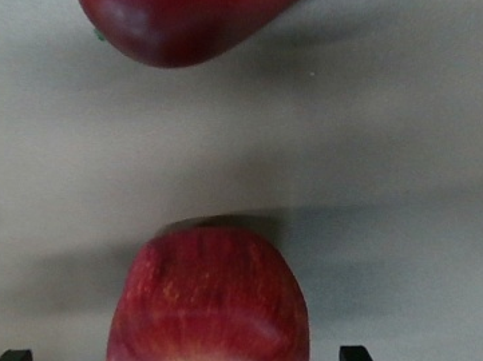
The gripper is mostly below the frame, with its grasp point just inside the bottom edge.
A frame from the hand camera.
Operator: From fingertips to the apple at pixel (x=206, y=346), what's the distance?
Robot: I'd put it at 16 millimeters.
